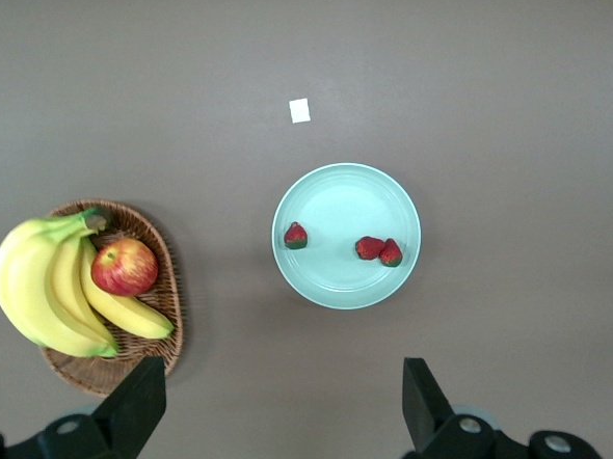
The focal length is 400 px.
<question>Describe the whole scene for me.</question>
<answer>A grey surface seen from above holds a woven basket with bananas and an apple on the left, and a round turquoise plate with three strawberries near the middle. A small white square lies above the plate. Black gripper parts poke in at the bottom corners.</answer>
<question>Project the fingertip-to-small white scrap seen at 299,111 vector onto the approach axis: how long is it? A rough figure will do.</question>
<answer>Around 39 centimeters.</answer>
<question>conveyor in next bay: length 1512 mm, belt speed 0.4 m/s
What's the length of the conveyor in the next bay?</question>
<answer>1512 mm</answer>
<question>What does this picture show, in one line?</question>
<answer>It's an overhead view of a fruit basket and a plate of strawberries on a grey surface, with a black gripper at the bottom edge.</answer>
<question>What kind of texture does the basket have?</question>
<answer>Woven, wicker-like</answer>
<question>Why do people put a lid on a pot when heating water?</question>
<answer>It traps heat and steam, so the water boils faster.</answer>
